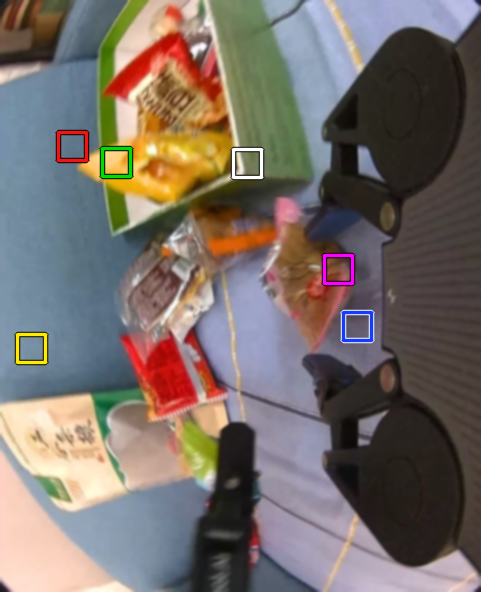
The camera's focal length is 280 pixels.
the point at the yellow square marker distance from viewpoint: 26 cm
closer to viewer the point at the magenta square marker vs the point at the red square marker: the point at the magenta square marker
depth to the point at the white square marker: 13 cm
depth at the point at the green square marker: 14 cm
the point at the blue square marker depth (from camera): 17 cm
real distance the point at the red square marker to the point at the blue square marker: 36 cm
